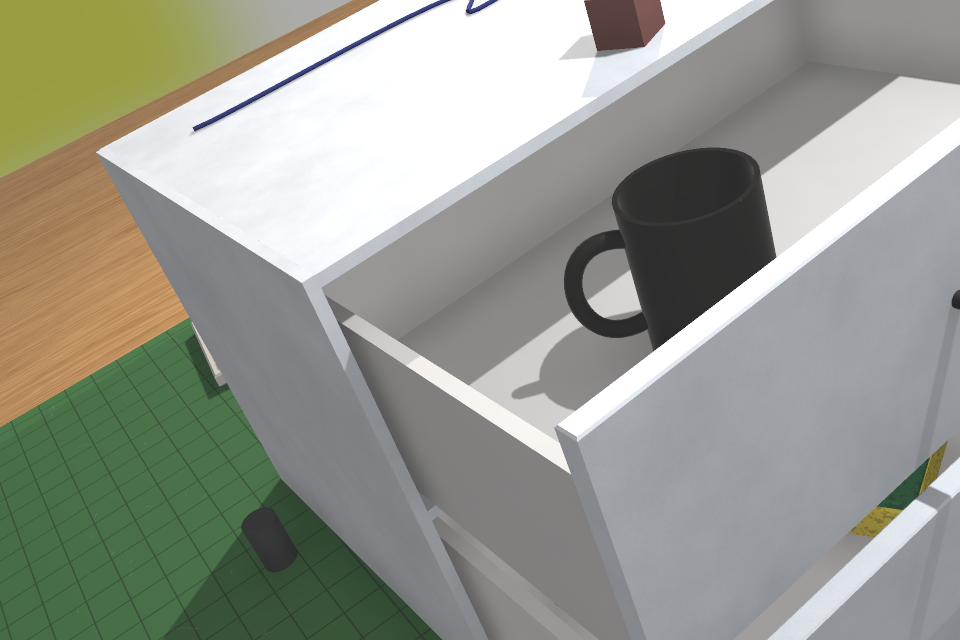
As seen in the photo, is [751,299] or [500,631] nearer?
[751,299]

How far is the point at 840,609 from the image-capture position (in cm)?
43.7

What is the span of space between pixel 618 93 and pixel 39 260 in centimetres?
356.0

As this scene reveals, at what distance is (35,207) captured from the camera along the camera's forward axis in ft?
13.709

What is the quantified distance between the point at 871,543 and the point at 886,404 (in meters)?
0.064

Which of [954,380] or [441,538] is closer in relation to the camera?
[954,380]

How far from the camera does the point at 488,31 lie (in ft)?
2.161

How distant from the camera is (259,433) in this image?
0.825m

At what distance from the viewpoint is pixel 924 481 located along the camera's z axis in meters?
0.616

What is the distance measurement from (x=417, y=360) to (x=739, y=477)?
0.142 m

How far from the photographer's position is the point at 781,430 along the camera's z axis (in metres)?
0.400

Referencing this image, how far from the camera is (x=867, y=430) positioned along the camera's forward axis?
0.434 m

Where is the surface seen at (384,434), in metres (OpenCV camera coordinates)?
(-0.046, 0.055, 0.514)

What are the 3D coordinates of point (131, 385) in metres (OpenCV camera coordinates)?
(-0.352, 0.066, 1.074)

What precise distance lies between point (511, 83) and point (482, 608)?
29.0 centimetres

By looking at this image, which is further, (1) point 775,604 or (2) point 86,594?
(2) point 86,594

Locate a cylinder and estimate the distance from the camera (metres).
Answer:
[269,539], 0.764 metres

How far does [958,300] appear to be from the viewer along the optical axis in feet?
1.436
